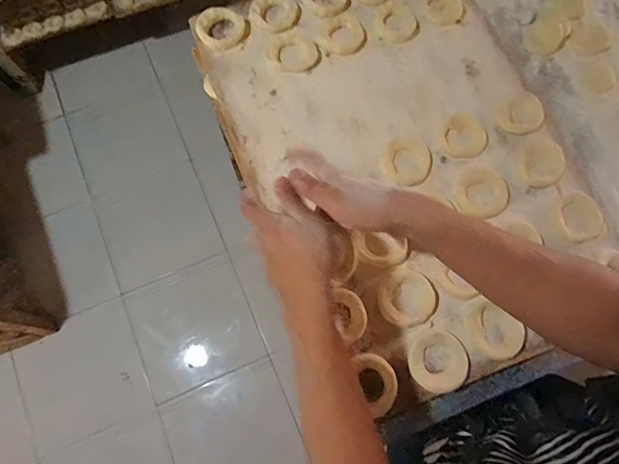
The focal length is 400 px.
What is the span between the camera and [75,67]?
166.9 cm

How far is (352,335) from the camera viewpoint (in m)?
0.475

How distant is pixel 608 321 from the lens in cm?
36.0

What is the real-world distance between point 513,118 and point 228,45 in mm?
419

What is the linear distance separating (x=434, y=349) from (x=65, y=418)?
140.9 centimetres

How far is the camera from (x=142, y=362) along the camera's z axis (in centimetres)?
138.4

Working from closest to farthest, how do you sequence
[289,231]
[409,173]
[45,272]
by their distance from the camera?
[289,231] < [409,173] < [45,272]

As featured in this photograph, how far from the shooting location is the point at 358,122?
570 millimetres

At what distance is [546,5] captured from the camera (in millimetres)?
671

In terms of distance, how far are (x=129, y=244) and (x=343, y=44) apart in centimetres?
149.5

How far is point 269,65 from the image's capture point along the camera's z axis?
1.934ft

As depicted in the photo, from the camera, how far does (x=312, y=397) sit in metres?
0.365

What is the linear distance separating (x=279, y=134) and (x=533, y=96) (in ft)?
1.206

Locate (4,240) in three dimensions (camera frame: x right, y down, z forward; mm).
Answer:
(-1148, 33, 1493)

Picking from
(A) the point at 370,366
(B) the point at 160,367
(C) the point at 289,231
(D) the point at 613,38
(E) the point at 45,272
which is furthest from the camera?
(E) the point at 45,272

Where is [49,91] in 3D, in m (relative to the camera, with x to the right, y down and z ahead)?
(-1.055, -0.570, 1.630)

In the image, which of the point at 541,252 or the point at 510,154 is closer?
the point at 541,252

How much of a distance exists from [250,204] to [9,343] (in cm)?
137.8

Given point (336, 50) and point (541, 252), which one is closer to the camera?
point (541, 252)

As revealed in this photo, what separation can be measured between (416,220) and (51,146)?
1.745m

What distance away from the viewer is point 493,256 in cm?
37.2

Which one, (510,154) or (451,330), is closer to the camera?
(451,330)

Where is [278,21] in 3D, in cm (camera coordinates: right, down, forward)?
(-4.6, -31.0, 60.5)
